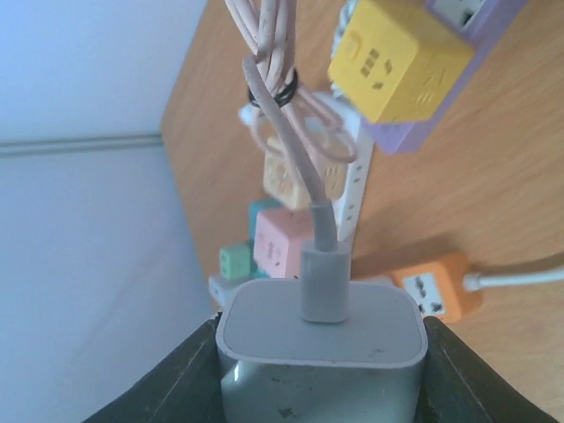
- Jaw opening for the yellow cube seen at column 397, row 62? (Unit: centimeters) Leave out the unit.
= 8.0
